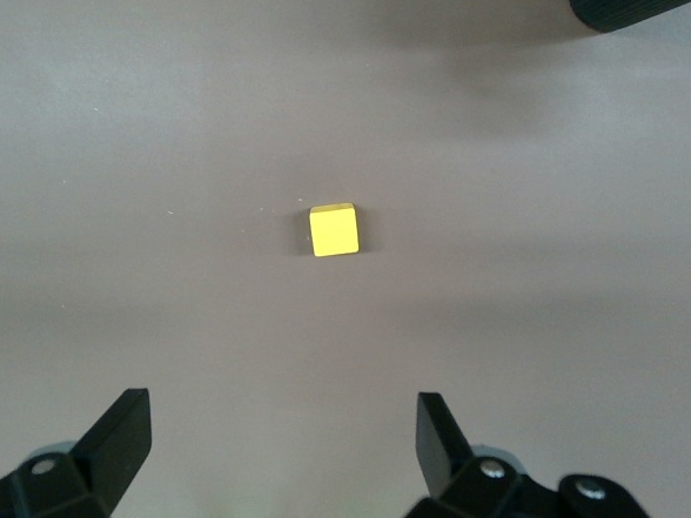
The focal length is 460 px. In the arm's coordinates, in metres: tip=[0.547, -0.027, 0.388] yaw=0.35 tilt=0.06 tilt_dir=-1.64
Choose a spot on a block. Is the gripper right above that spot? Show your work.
Block: pixel (333, 229)
Going straight down, the gripper lands at: (312, 241)
Gap right in the image ≈ 0.022 m
Gap up in the image ≈ 0.013 m
Image right, in the arm's axes = (cos(yaw), sin(yaw)) = (cos(0.35), sin(0.35)) = (0.939, 0.343)
Image up, in the arm's axes = (-sin(yaw), cos(yaw)) = (-0.343, 0.939)
Move = gap right × image right + gap up × image up = 0.022 × (0.939, 0.343) + 0.013 × (-0.343, 0.939) = (0.016, 0.020) m
Goal = tip + move = (0.547, -0.027) + (0.016, 0.020) = (0.563, -0.007) m
Length of the move = √(0.016² + 0.020²) = 0.026 m
Lined up (within 0.02 m)? 0.026 ≥ 0.02, so no
